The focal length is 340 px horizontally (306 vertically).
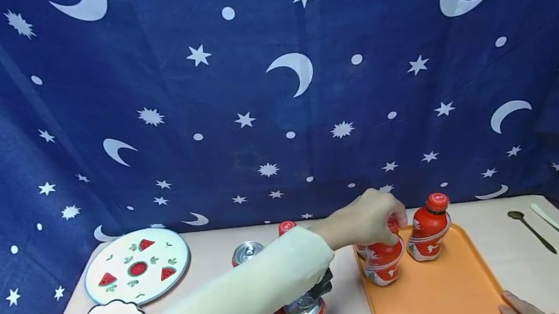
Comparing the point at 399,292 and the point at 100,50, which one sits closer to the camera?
the point at 100,50

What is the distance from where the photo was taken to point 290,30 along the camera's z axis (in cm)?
42.5

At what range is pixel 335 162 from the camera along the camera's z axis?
1.928 feet

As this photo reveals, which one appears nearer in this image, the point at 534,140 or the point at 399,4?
the point at 399,4

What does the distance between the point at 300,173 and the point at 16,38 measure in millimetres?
435

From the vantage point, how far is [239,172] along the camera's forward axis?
1.920 feet

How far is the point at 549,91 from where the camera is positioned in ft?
1.785

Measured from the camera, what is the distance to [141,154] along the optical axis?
0.549m

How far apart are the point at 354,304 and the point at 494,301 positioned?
0.744 feet

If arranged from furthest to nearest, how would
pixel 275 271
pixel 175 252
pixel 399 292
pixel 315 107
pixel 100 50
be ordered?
pixel 175 252 → pixel 399 292 → pixel 315 107 → pixel 100 50 → pixel 275 271

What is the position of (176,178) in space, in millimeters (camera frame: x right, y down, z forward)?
(-181, 43, 594)

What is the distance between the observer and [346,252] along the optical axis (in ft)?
2.135

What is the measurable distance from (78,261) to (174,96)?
48.5 centimetres

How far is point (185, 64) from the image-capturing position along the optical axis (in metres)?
0.440

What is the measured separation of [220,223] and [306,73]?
416mm

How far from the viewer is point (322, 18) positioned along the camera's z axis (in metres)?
0.420

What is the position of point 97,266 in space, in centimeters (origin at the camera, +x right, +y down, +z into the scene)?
(-38.0, 25.3, 67.8)

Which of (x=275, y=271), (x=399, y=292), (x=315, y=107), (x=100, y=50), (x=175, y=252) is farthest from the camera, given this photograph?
(x=175, y=252)

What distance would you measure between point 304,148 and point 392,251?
0.228m

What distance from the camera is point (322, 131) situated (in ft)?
1.753

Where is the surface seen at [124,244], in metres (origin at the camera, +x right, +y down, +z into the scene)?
(-0.340, 0.213, 0.722)

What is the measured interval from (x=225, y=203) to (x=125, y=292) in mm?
268
